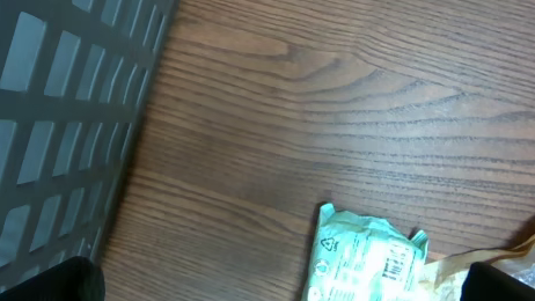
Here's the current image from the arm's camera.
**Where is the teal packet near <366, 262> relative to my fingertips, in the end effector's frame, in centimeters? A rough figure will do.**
6 centimeters right, 11 centimeters down and 13 centimeters forward

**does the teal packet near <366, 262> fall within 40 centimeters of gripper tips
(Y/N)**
Y

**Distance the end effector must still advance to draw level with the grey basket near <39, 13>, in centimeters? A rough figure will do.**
7 centimeters

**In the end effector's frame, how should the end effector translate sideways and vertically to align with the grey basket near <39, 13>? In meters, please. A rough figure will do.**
0.08 meters left and 0.06 meters up

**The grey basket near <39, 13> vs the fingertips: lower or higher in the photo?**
higher

